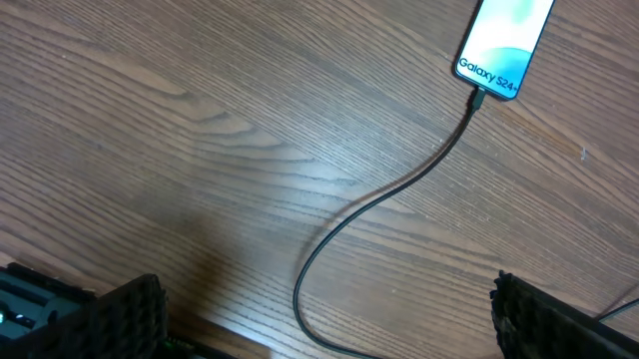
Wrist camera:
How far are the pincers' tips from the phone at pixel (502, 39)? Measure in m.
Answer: 0.357 metres
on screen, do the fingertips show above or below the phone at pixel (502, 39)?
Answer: below
